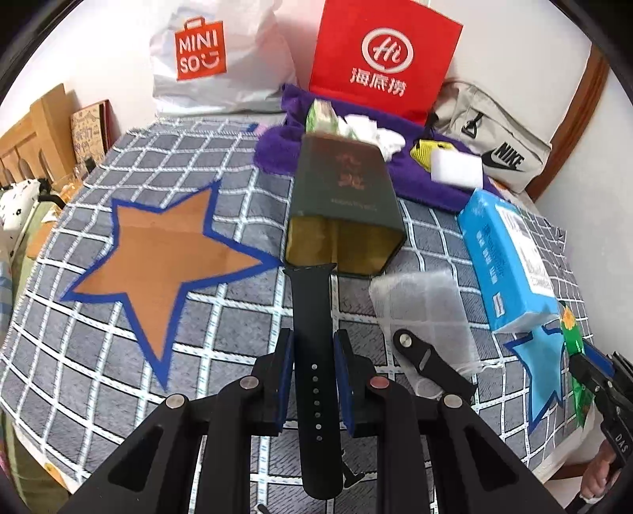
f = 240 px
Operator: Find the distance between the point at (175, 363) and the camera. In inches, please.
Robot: The point at (175, 363) sits about 5 in away.
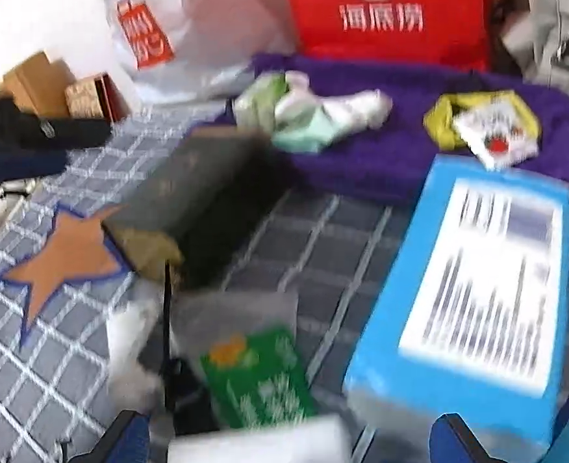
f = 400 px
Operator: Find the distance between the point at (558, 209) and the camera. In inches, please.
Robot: The point at (558, 209) sits about 7 in away.
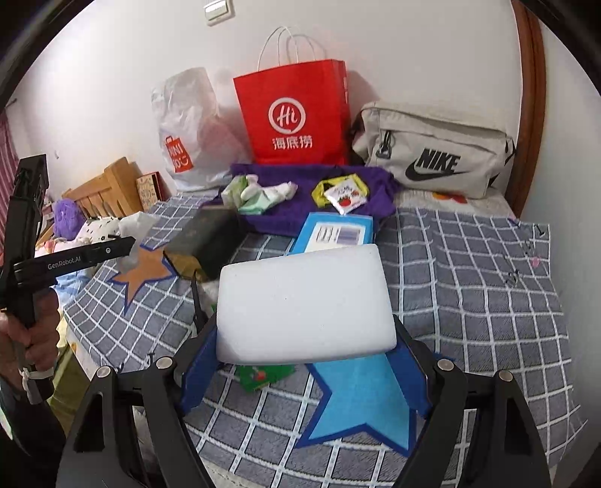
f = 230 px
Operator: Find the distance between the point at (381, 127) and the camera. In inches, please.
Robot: The point at (381, 127) sits about 16 in away.
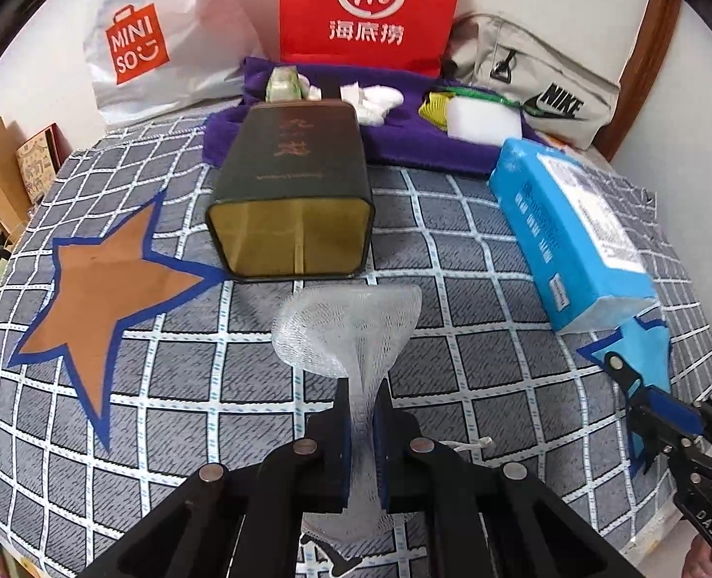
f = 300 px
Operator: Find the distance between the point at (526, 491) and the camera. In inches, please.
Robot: The point at (526, 491) sits about 2 in away.
